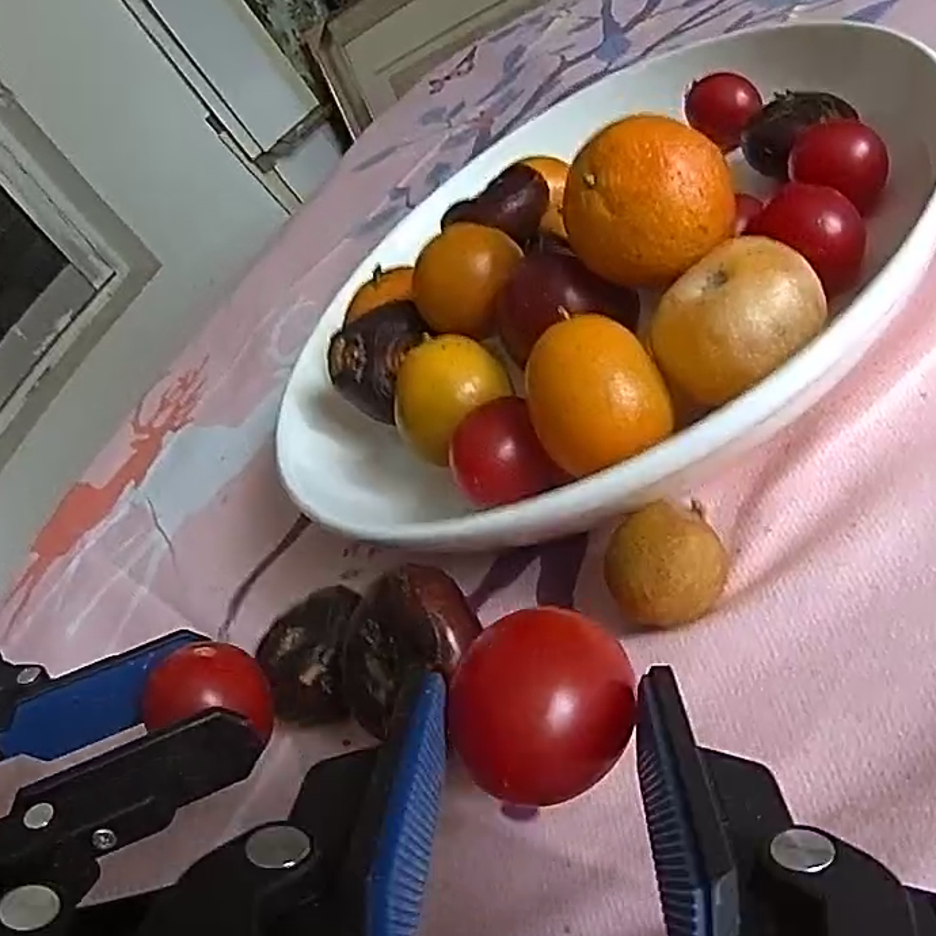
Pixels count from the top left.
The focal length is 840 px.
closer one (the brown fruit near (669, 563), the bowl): brown fruit
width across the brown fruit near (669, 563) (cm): 2.6
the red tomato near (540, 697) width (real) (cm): 2.8
